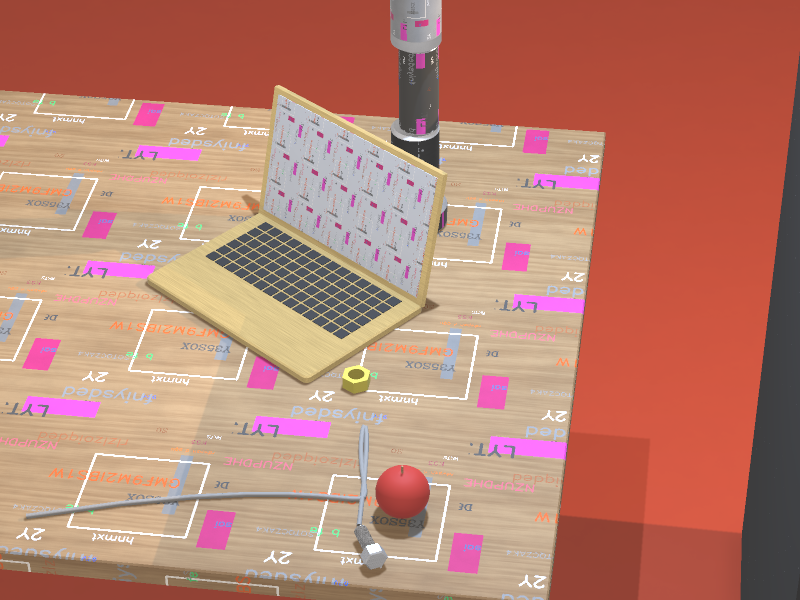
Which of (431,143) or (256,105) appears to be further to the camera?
(256,105)

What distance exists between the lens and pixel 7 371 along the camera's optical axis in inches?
106.02

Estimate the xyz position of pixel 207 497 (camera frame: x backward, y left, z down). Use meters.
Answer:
(-2.495, 0.226, 0.232)

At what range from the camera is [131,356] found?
271.5 cm

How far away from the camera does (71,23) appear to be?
4983mm

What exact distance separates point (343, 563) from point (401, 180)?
565 mm

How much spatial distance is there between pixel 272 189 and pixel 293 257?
0.374 feet

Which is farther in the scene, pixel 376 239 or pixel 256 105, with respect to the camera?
pixel 256 105

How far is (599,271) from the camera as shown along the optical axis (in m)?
4.179

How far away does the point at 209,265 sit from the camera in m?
2.851

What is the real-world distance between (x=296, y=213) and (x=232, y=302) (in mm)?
182

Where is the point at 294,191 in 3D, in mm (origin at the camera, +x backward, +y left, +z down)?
(-2888, 144, -148)

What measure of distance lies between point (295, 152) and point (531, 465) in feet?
1.950

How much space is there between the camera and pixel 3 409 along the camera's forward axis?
2.633m

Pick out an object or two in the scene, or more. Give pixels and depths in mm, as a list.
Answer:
- nut (356, 379): 2647 mm

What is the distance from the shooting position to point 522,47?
15.995 ft

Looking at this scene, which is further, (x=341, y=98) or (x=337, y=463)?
(x=341, y=98)

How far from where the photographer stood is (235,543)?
7.998 feet
